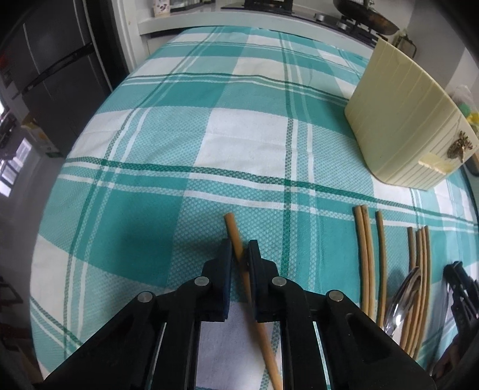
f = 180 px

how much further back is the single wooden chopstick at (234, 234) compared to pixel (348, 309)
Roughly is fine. Around 70 millimetres.
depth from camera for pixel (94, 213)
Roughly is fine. Around 126 millimetres.
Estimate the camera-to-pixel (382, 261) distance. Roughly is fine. Around 120 millimetres.
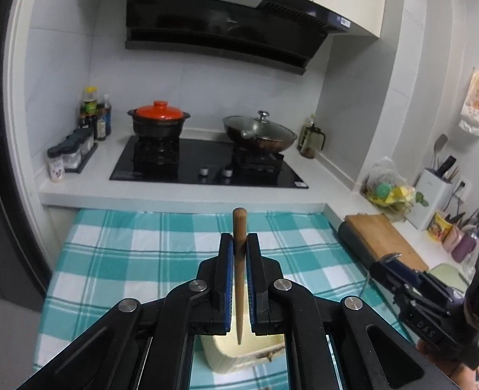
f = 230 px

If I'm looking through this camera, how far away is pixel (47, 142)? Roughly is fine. Around 556 millimetres.
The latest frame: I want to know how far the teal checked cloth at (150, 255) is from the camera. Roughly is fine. Around 537 millimetres.
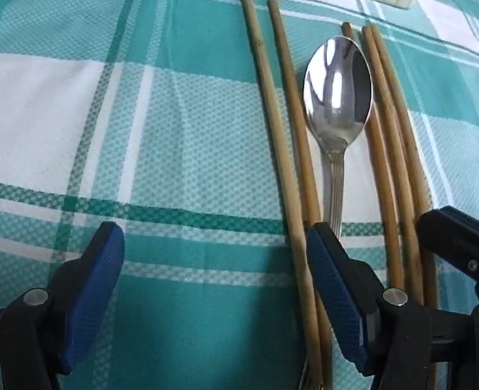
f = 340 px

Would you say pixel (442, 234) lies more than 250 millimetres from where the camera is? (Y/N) N.
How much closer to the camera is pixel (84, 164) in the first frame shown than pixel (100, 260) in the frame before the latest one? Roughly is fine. 329 millimetres.
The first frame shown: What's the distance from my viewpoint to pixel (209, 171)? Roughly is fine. Around 148 millimetres.
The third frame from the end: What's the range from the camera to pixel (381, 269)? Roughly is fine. Around 118 millimetres.
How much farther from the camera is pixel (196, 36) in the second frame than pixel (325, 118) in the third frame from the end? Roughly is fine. 614 millimetres.
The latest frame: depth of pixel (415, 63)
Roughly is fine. Around 225 millimetres.
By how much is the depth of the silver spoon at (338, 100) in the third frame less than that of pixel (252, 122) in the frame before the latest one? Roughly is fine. 746 millimetres.
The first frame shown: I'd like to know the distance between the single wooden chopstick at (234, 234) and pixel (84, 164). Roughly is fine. Around 176 millimetres.
